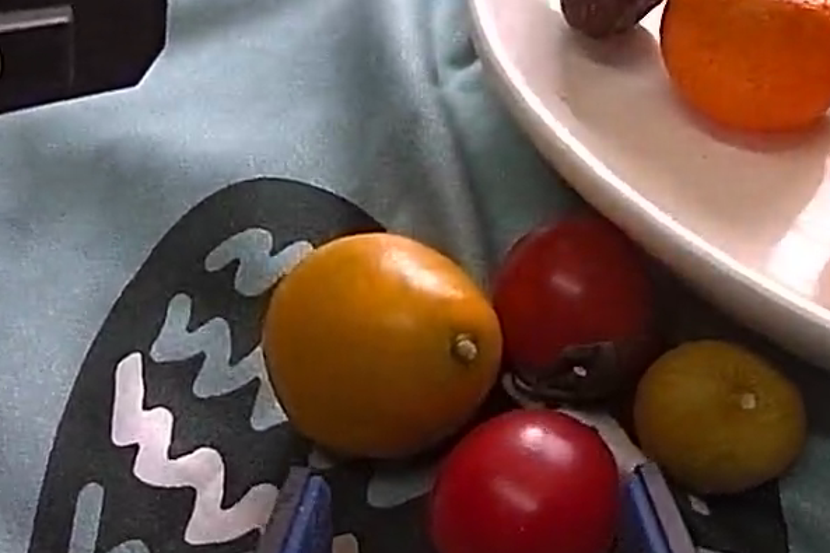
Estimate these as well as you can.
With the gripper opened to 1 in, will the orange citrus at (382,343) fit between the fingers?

No

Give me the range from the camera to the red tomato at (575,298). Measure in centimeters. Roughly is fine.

About 14 cm

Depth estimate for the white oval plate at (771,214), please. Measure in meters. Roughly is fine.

About 0.17 m

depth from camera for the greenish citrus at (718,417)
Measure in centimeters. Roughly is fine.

About 13 cm

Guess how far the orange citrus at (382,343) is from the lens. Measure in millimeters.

About 130 mm

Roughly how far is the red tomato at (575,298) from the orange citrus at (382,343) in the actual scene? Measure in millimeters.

About 33 mm

